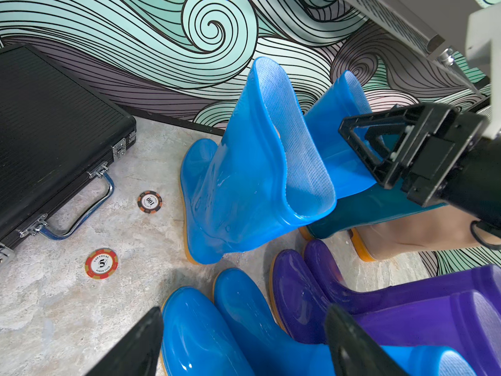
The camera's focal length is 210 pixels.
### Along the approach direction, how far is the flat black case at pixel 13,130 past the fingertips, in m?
0.221 meters.

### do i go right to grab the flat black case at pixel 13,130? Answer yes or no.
No.

